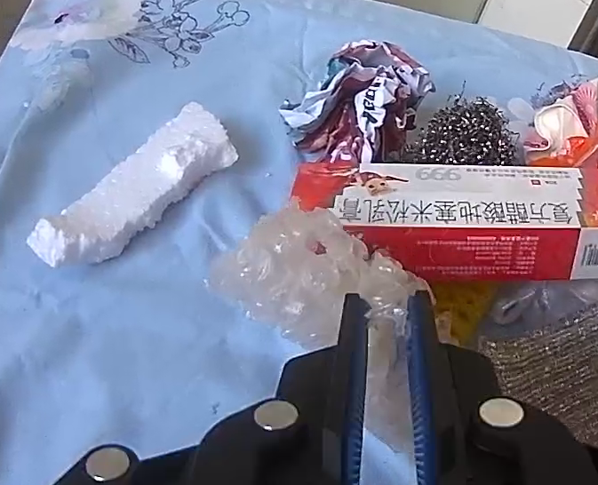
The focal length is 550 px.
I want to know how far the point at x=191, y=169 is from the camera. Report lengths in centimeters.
21.9
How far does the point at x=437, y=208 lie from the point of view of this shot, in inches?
7.2
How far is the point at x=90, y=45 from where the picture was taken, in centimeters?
26.0
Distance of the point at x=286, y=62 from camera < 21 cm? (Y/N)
N
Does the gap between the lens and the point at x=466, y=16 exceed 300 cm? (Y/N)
N
